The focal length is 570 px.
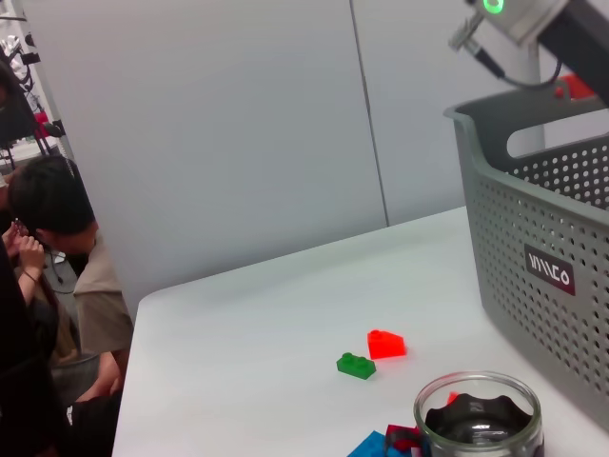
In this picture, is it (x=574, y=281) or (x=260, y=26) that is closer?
(x=574, y=281)

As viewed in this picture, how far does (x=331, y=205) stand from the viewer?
2.775 ft

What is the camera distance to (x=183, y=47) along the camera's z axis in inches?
28.95

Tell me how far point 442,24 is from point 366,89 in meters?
0.14

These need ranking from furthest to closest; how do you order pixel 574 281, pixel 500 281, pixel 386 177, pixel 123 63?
1. pixel 386 177
2. pixel 123 63
3. pixel 500 281
4. pixel 574 281

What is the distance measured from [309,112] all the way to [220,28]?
0.524ft

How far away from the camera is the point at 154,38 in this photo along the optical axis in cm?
72.5

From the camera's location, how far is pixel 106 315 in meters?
1.20

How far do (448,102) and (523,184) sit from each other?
0.47 metres

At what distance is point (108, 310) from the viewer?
3.930 feet

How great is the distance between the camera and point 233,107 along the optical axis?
0.77 m

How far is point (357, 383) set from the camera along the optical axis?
498 mm

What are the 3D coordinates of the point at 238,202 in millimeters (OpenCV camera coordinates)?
(-101, -39, 811)

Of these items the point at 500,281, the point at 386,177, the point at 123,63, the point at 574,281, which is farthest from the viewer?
the point at 386,177

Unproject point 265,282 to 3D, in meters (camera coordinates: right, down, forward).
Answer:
(-0.058, 0.068, 0.741)

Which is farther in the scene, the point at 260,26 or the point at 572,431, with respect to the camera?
the point at 260,26

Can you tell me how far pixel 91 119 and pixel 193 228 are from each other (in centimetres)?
19.2

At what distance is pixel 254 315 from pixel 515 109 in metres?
0.35

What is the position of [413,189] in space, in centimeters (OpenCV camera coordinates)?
(15.6, -6.0, 86.9)

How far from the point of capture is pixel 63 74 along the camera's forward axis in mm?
716

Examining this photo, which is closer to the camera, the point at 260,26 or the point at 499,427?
the point at 499,427

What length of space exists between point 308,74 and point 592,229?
524 mm

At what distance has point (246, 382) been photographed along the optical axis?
53.6cm
